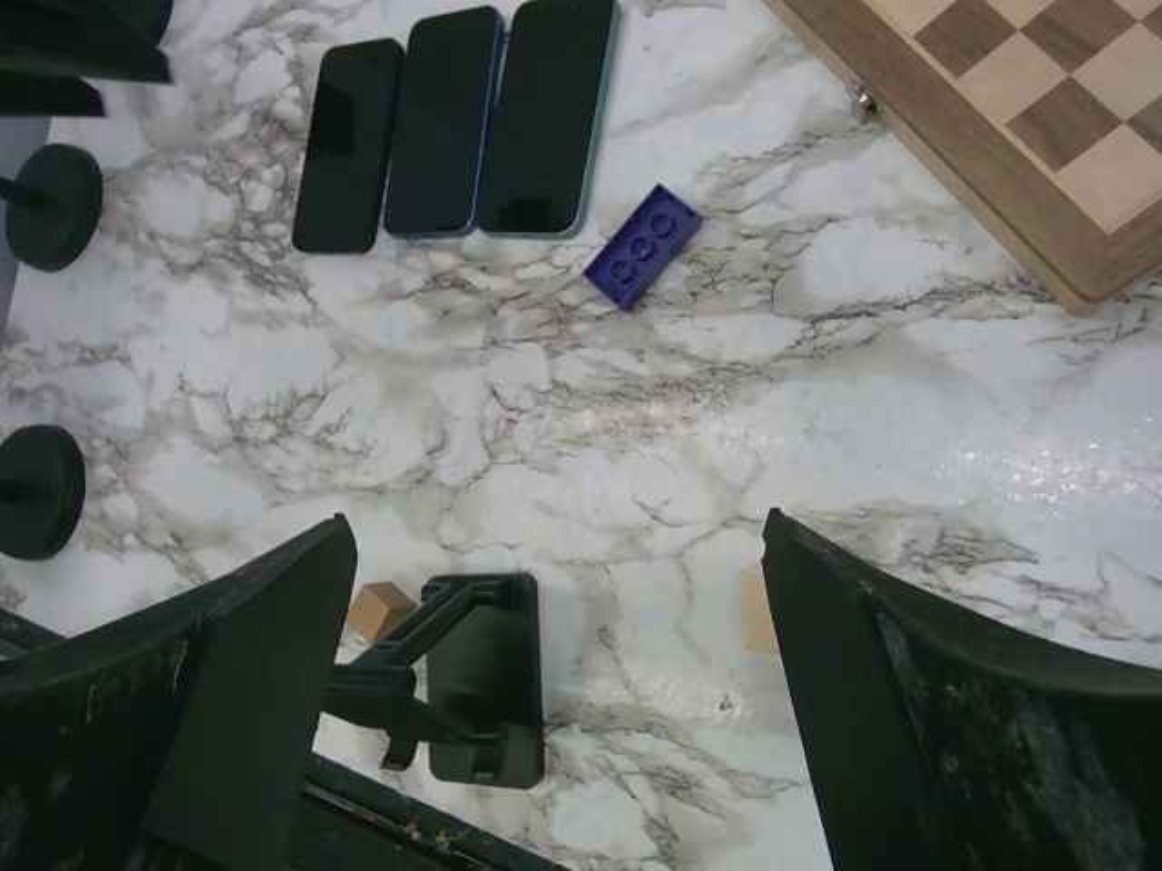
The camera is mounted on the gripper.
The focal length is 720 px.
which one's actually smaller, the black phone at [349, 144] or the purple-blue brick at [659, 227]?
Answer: The purple-blue brick.
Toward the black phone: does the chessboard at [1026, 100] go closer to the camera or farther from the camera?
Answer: Farther.
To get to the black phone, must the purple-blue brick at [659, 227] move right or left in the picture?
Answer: Left.
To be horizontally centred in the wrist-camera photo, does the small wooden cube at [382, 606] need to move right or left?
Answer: Right.
